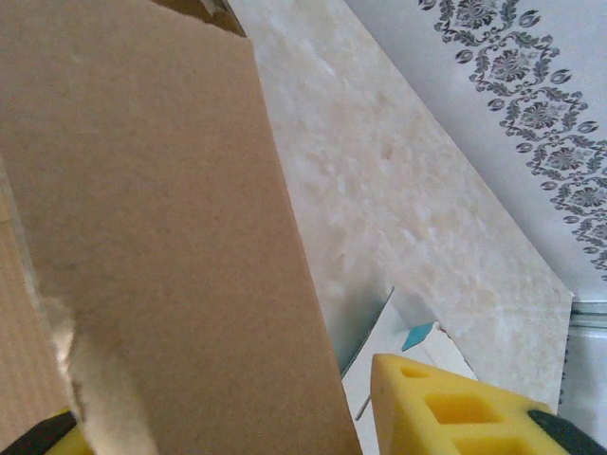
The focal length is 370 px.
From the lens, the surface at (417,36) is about 338 millimeters away.
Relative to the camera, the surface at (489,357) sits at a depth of 367 millimeters.
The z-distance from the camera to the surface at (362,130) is 305 millimeters.
